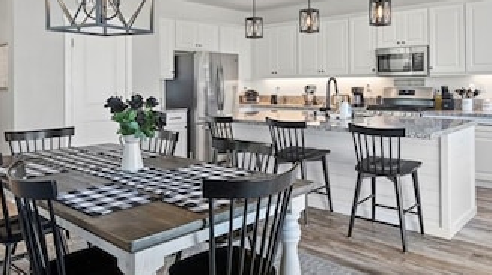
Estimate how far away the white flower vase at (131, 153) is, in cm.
254.5
